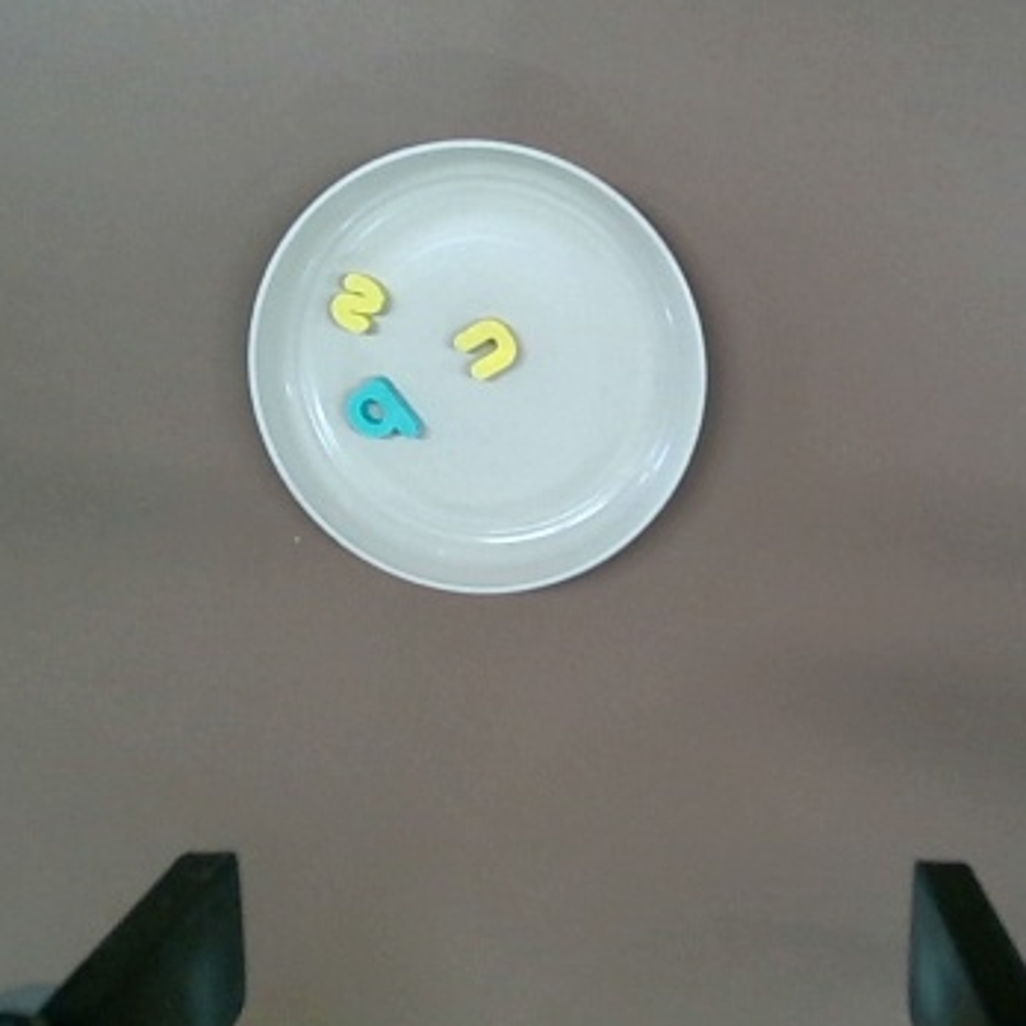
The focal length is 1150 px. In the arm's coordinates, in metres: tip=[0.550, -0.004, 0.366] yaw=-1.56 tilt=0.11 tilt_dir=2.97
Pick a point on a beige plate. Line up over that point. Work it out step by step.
Beige plate: pixel (570, 482)
Going straight down, the gripper lands at: (645, 425)
Gap right in the image ≈ -0.035 m
Gap up in the image ≈ -0.027 m
Image right, in the arm's axes = (cos(yaw), sin(yaw)) = (cos(-1.56), sin(-1.56)) = (0.011, -1.000)
Image up, in the arm's axes = (-sin(yaw), cos(yaw)) = (1.000, 0.011)
Move = gap right × image right + gap up × image up = -0.035 × (0.011, -1.000) + (-0.027) × (1.000, 0.011) = (-0.027, 0.035) m
Target = tip + move = (0.550, -0.004) + (-0.027, 0.035) = (0.523, 0.031) m
Length of the move = √((-0.027)² + 0.035²) = 0.044 m
Lined up to begin with (within 0.02 m)? 0.044 ≥ 0.02, so no
